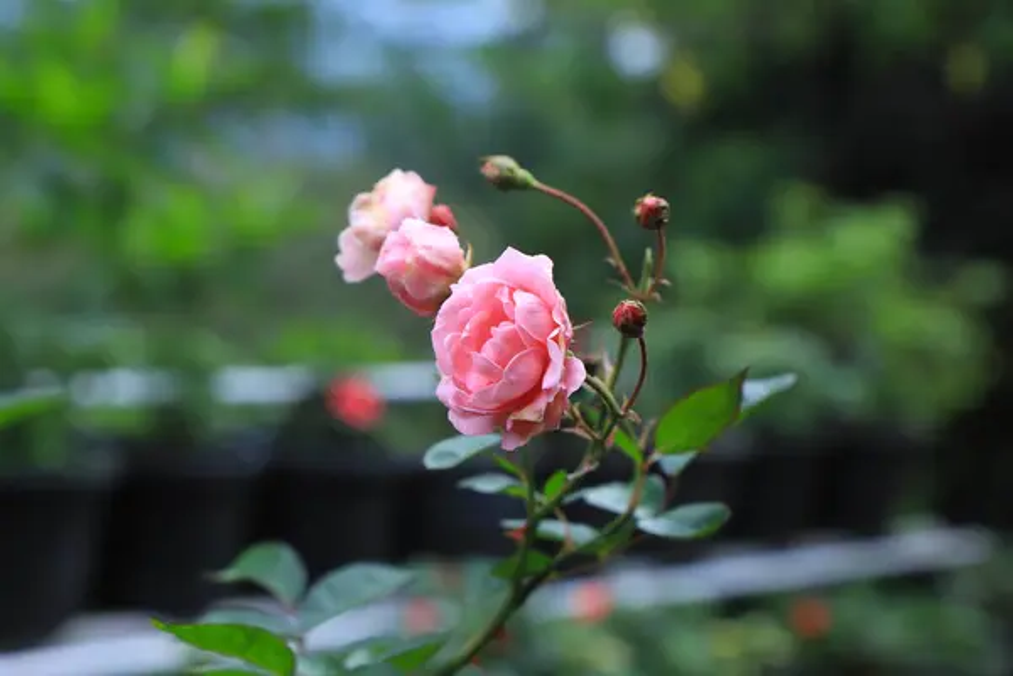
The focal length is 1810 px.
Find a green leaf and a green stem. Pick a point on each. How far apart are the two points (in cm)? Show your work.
Green leaf: at (350, 592), depth ≈ 56.6 cm
Green stem: at (517, 577), depth ≈ 52.6 cm
Offset in the image plane ≈ 5.3 cm
Depth offset = 56.6 − 52.6 = 4.0 cm
Distance = √(offset in the image plane² + depth offset²) = √(5.3² + 4.0²) = 6.6 cm
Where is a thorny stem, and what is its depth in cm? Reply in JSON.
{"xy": [596, 223], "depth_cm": 52.2}
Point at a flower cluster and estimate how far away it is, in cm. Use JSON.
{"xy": [470, 311], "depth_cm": 46.9}
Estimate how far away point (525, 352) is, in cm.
46.0
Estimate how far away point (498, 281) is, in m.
0.468
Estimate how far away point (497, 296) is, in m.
0.468
